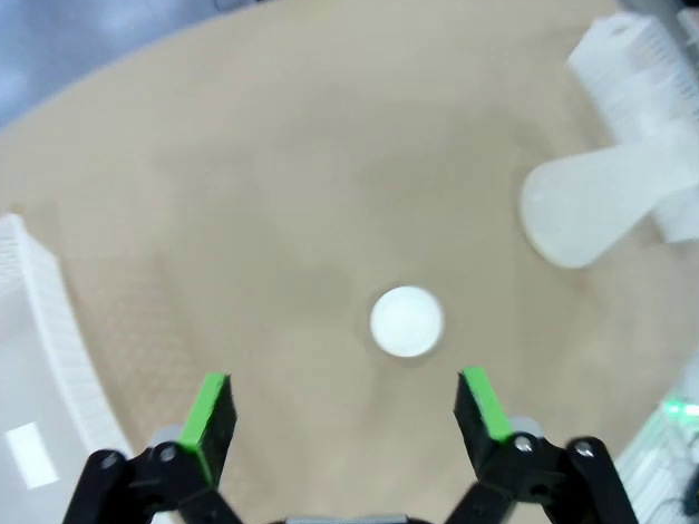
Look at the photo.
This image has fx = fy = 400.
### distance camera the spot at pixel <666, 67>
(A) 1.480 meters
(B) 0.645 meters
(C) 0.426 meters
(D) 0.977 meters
C

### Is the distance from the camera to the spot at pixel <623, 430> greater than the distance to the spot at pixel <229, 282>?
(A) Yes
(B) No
A

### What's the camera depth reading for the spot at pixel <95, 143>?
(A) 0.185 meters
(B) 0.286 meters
B

